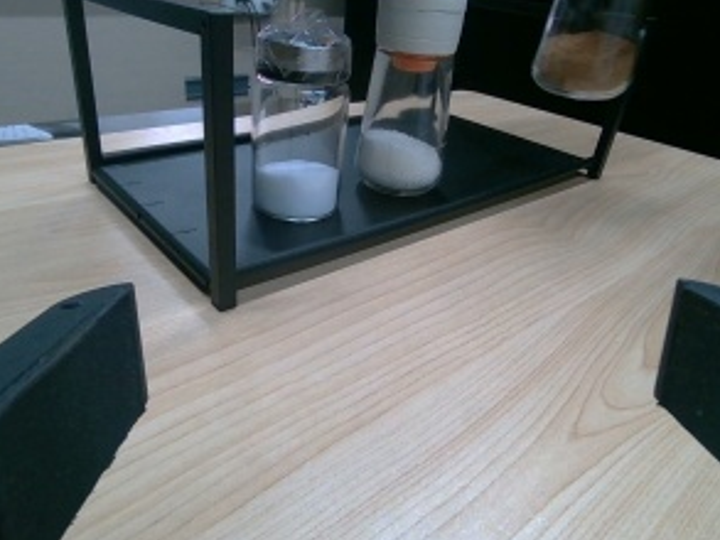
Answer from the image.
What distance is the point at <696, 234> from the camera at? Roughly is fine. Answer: Approximately 422 millimetres
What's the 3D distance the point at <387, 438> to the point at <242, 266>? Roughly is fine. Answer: Approximately 124 millimetres
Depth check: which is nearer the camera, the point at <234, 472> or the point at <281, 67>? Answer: The point at <234, 472>
